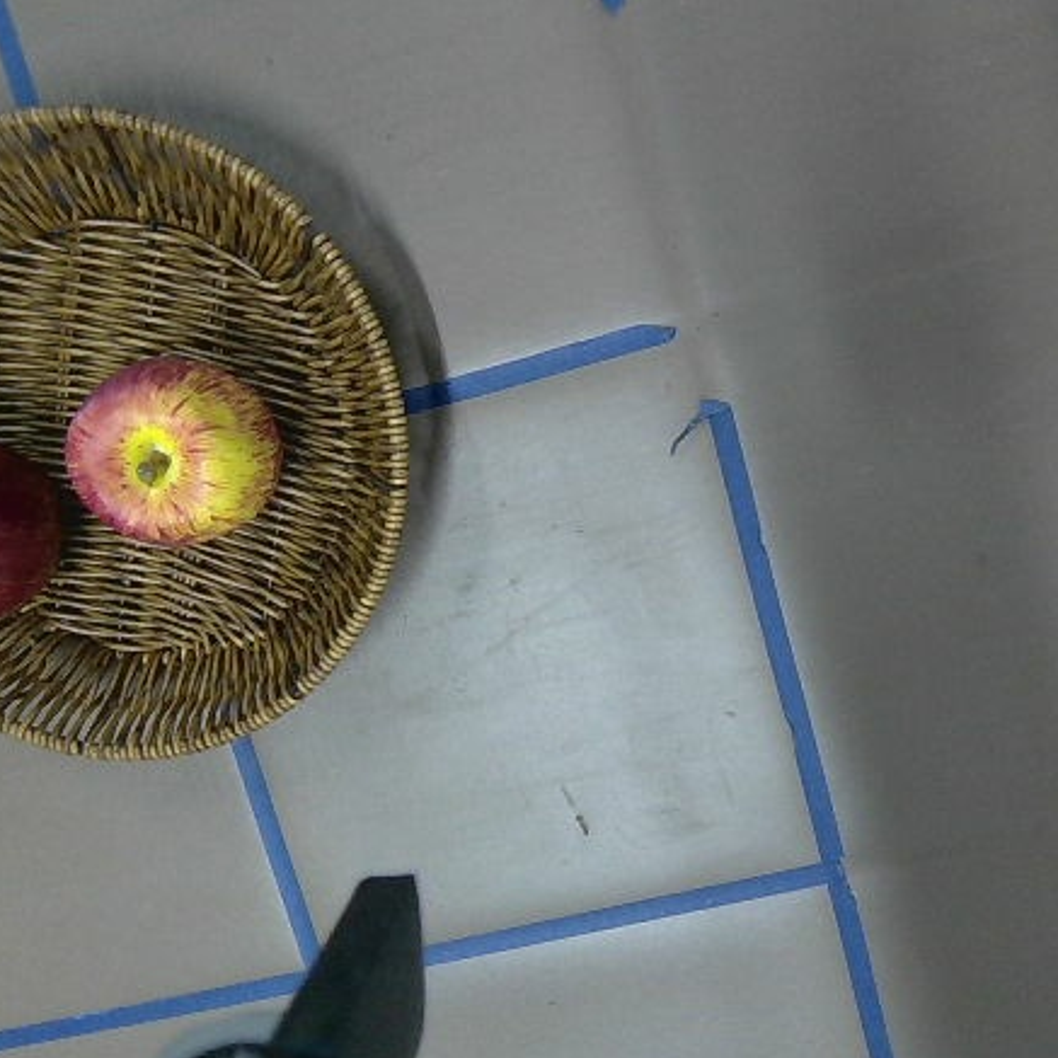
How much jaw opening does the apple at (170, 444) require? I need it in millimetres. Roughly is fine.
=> 66
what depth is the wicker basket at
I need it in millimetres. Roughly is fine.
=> 421
